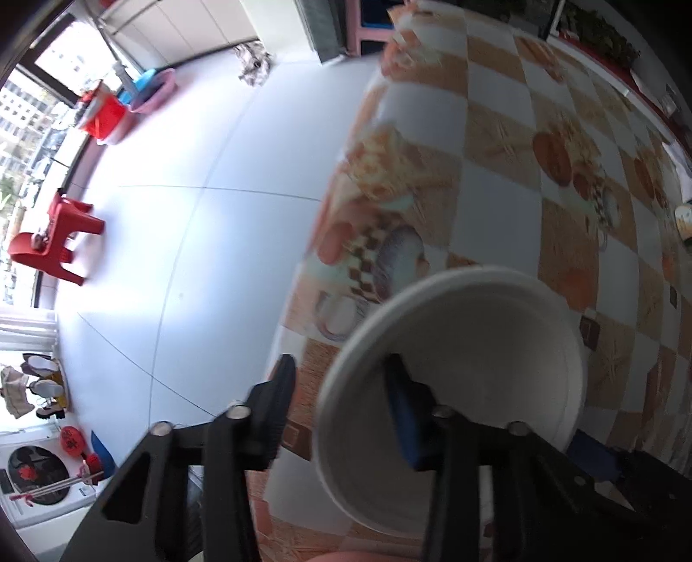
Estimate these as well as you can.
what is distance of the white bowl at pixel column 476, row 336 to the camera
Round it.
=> 12cm
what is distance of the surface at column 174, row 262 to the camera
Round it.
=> 96cm
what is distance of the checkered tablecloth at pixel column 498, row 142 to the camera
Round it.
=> 16cm
